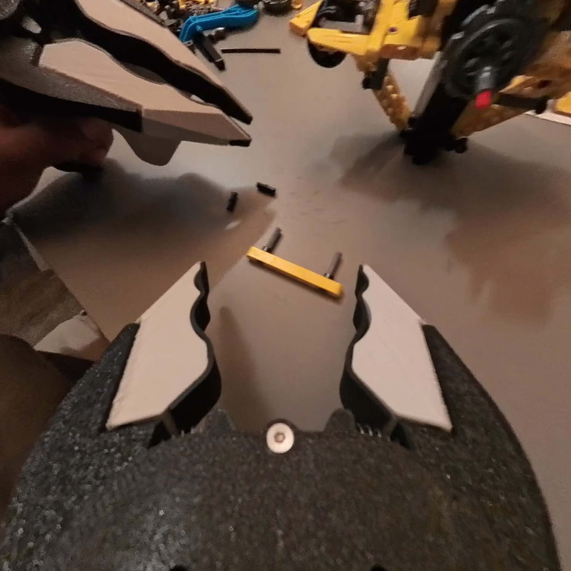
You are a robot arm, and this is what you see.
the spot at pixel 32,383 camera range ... 14.4 cm
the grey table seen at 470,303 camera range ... 16.0 cm
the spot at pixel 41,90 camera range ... 10.6 cm
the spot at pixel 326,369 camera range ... 15.0 cm
